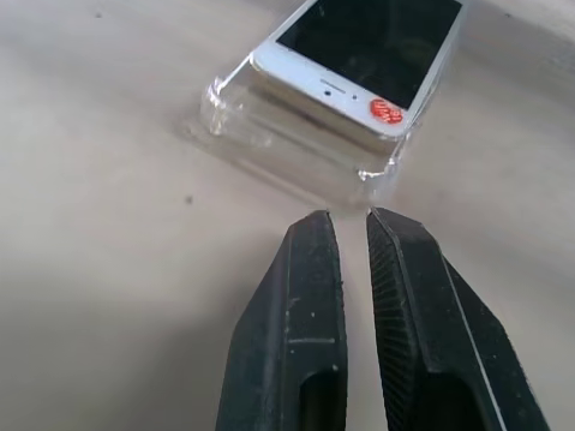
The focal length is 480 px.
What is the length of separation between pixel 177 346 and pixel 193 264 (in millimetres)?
19

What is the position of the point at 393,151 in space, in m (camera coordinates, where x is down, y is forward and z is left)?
(-0.019, 0.141, -0.032)

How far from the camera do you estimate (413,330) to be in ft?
0.201

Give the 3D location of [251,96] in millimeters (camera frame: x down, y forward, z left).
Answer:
(-36, 142, 11)

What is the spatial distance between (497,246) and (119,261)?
3.87 inches

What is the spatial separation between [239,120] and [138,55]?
1.52 inches

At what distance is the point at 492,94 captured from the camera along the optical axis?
7.41 inches

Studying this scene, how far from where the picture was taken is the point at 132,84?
135 mm

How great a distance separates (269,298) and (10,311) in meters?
0.051

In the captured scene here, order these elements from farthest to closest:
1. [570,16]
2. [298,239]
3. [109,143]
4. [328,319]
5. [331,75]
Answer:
1. [570,16]
2. [331,75]
3. [109,143]
4. [298,239]
5. [328,319]

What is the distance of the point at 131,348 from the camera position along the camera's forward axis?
0.289ft

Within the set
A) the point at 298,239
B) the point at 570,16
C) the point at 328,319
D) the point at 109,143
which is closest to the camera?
the point at 328,319

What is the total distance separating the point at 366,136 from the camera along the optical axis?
0.461 ft

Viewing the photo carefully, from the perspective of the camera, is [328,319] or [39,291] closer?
[328,319]

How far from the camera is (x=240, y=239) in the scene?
11.1 cm

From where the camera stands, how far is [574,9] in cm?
29.0

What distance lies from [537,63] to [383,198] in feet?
0.479

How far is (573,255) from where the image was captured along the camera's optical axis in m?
0.135

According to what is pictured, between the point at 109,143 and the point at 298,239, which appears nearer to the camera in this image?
the point at 298,239

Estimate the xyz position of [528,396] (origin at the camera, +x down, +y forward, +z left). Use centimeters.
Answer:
(2.2, 5.7, -3.0)

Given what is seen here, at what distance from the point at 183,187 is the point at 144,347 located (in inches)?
1.66

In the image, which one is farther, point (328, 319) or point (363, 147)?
point (363, 147)

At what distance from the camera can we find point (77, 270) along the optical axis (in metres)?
0.096
